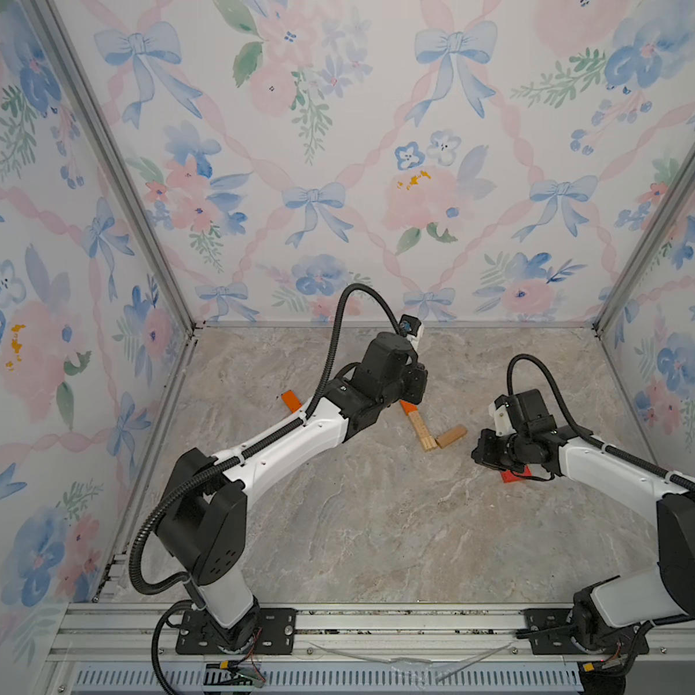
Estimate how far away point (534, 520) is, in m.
0.89
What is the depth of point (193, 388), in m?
1.10
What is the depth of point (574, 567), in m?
0.83
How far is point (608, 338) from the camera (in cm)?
125.5
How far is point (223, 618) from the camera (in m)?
0.61
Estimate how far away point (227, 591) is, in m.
0.58
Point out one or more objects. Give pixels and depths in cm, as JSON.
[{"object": "long natural wood block", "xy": [424, 434], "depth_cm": 100.3}, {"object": "tilted natural wood block", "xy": [452, 435], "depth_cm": 100.4}, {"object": "aluminium base rail", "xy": [458, 650], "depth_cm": 74.5}]
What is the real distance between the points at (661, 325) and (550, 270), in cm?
29.0
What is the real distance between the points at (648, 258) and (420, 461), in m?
0.75
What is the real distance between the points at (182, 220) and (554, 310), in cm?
101.0
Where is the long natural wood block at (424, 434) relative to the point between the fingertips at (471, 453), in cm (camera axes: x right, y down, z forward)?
-9.0, -3.0, 8.2
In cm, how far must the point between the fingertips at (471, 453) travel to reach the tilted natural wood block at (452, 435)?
9.0
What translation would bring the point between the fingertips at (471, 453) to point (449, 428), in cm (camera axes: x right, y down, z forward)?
-2.9, -4.1, 10.0
